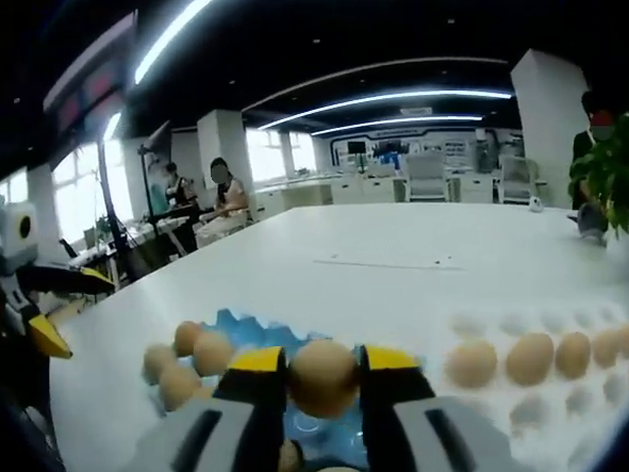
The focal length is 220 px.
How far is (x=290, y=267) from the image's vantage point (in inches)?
16.89

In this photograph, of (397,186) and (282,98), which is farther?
(282,98)

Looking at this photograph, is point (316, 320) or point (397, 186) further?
point (397, 186)

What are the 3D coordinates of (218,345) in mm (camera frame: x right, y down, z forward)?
(-83, 93, 162)

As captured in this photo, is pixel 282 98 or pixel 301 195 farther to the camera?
pixel 282 98

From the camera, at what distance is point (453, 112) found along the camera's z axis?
459.1 cm

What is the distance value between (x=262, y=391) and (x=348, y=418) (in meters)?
0.096

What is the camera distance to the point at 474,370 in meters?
0.102

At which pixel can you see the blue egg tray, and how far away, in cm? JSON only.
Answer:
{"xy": [251, 331], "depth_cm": 22.0}

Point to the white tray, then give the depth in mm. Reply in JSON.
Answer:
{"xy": [480, 326], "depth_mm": 180}

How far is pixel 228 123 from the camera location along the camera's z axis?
12.478 feet

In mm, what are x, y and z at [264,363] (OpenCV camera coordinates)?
(-21, 53, 81)

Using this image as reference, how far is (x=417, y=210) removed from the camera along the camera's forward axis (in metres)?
0.736

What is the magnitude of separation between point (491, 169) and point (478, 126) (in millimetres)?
3976

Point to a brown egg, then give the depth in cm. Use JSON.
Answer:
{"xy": [323, 377], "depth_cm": 8.4}

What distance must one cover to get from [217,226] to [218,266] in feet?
5.799

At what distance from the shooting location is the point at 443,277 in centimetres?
29.6

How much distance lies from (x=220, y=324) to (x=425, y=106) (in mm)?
6543

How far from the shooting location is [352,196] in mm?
2590

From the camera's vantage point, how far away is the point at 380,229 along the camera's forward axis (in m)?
0.577
